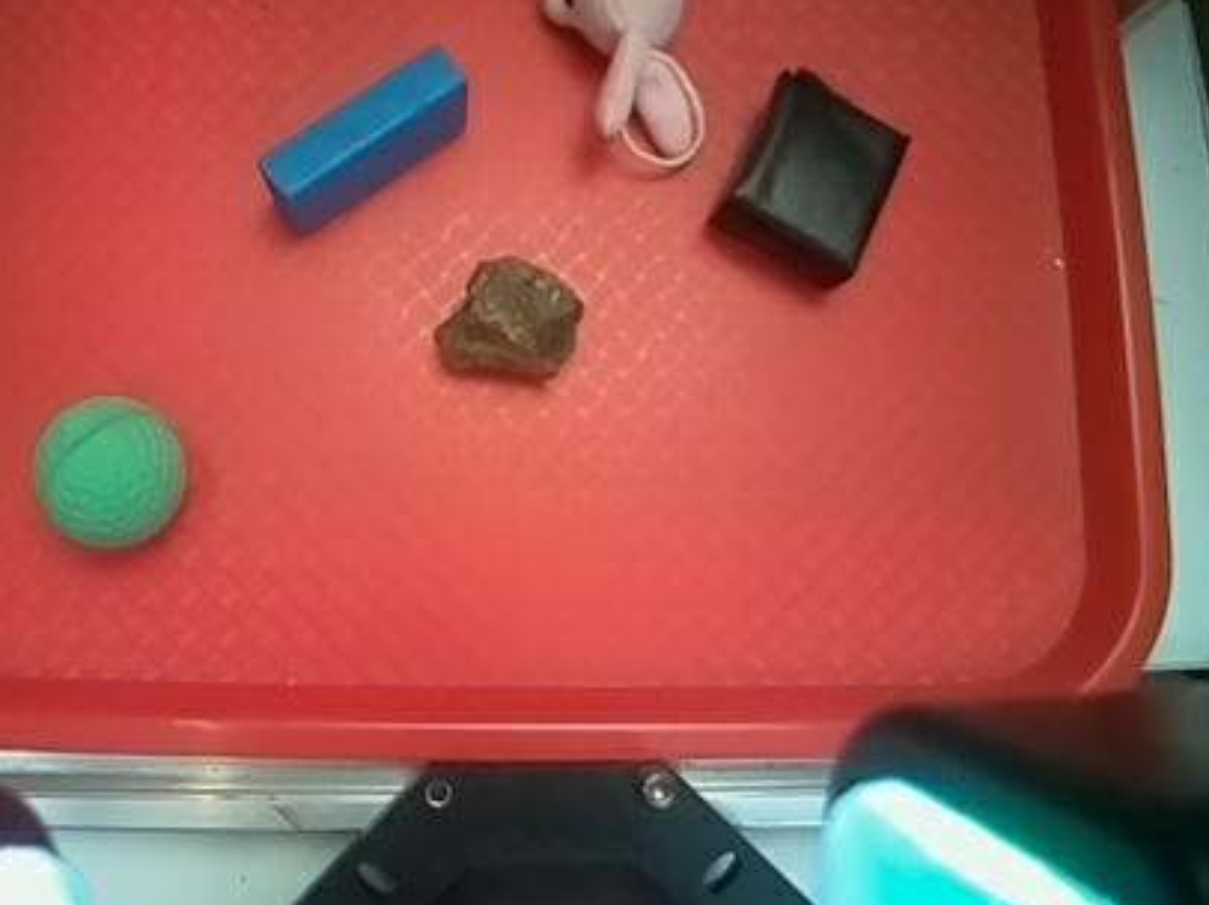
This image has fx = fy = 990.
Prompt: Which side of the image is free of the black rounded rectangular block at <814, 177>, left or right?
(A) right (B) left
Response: (B)

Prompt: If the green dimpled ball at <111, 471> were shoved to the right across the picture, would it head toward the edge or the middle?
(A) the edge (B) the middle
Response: (B)

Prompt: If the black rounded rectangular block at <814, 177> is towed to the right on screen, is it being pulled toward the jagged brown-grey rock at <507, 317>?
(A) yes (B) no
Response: (B)

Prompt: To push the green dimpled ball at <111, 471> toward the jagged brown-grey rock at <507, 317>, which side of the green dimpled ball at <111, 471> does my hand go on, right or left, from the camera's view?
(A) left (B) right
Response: (A)

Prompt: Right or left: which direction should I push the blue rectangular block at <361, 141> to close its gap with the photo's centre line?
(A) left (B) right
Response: (B)

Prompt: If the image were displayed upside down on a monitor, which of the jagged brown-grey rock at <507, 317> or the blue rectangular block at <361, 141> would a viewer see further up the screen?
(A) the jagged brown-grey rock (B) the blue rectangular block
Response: (A)

